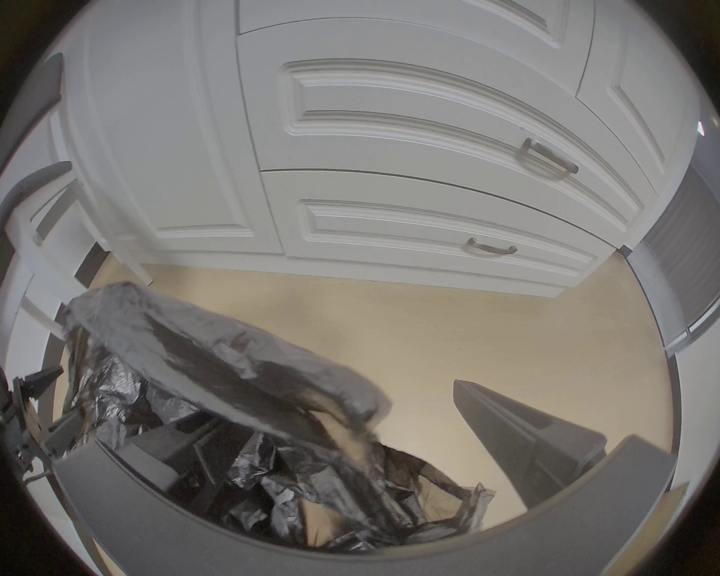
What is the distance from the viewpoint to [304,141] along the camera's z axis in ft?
0.664

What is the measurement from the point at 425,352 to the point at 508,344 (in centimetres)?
22.2

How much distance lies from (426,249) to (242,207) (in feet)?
1.108

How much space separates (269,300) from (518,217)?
0.518 meters

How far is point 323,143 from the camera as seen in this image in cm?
20.4

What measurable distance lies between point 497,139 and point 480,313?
1.242 feet

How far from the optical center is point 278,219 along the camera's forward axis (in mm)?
308

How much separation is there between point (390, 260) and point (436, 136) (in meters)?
0.234

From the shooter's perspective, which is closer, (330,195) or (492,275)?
(330,195)

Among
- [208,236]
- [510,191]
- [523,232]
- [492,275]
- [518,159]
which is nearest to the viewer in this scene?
[518,159]

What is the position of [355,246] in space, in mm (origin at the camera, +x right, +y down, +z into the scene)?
(-7, -77, 354)

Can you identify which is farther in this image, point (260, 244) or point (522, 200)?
point (260, 244)

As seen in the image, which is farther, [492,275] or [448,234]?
[492,275]

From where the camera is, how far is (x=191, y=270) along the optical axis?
1.469 feet

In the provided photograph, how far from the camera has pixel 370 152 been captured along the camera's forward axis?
8.40 inches

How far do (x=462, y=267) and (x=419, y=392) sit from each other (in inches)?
10.41

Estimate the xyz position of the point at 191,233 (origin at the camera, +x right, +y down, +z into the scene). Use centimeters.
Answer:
(-36.7, -12.0, 33.5)

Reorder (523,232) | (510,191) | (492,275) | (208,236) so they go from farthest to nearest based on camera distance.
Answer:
(492,275), (208,236), (523,232), (510,191)

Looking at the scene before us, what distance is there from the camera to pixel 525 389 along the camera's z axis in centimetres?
32.3

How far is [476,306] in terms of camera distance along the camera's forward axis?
43.8 centimetres

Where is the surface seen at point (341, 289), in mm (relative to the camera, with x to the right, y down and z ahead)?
(-42, 4, 445)

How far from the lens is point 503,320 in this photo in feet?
1.376

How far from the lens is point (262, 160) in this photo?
0.222 m
